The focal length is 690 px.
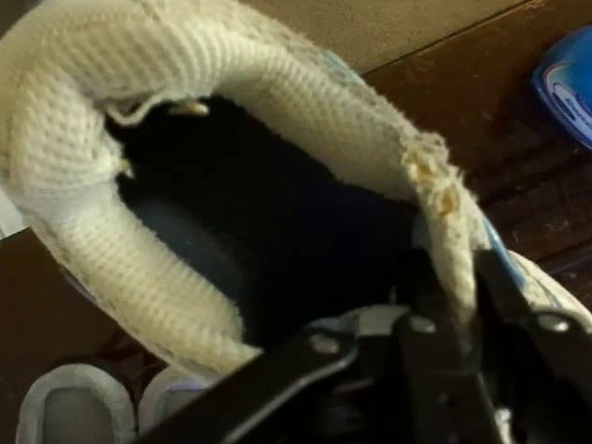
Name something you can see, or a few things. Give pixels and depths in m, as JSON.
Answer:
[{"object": "sneaker", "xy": [144, 31], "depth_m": 0.128}]

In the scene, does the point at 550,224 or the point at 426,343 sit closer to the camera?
the point at 426,343

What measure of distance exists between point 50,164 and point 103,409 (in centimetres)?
39.8

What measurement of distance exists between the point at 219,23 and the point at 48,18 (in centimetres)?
3.2

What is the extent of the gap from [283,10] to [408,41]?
260 mm

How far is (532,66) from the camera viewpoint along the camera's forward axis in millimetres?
624

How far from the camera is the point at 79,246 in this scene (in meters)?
0.15

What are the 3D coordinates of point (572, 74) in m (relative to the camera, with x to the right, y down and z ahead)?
(0.218, -0.116, 0.534)

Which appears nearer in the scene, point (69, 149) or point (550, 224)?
point (69, 149)

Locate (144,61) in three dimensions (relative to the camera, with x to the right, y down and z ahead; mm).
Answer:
(-28, -30, 129)

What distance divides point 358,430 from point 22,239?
0.61 m

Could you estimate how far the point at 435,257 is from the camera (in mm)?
146

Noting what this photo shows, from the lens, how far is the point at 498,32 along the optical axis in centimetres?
61.9

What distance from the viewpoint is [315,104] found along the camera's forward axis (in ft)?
0.47

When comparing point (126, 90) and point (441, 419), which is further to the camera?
point (126, 90)

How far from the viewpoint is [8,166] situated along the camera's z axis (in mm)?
135

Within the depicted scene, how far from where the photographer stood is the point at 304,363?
0.11m

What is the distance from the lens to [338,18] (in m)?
1.38
